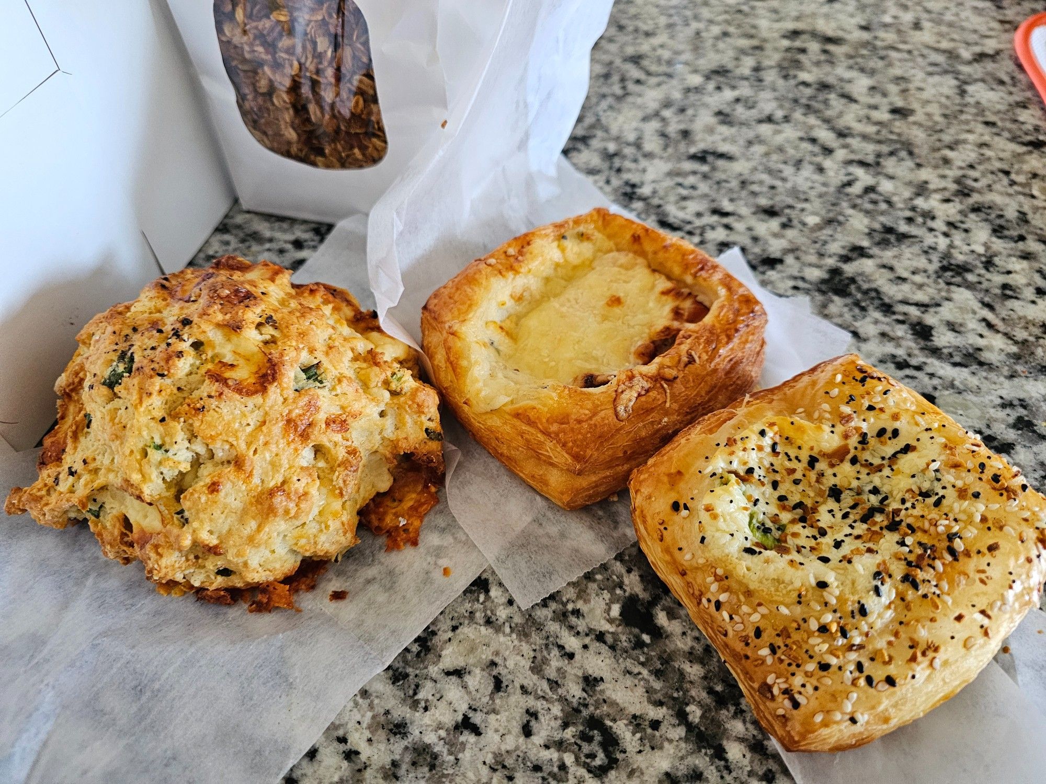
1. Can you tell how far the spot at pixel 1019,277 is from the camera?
38.6 cm
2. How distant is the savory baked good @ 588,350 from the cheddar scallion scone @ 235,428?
10.5 cm
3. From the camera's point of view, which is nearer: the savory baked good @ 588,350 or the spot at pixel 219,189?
the savory baked good @ 588,350
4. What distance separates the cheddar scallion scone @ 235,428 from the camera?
28.1 cm
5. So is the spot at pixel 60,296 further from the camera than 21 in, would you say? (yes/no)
no
